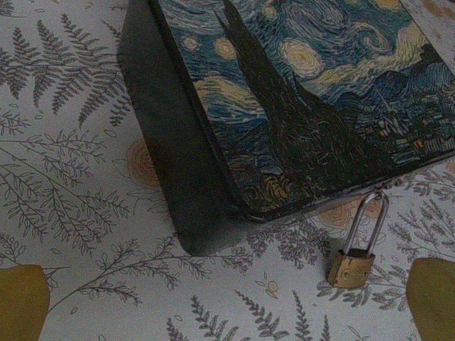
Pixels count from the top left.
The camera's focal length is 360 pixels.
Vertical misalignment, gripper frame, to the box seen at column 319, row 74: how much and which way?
0.5 in up
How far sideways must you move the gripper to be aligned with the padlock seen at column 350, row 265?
3.5 in right
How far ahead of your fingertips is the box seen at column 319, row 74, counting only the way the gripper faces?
About 6.2 in
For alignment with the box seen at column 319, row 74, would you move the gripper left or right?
Right
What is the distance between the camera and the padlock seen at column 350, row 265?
About 9.8 in
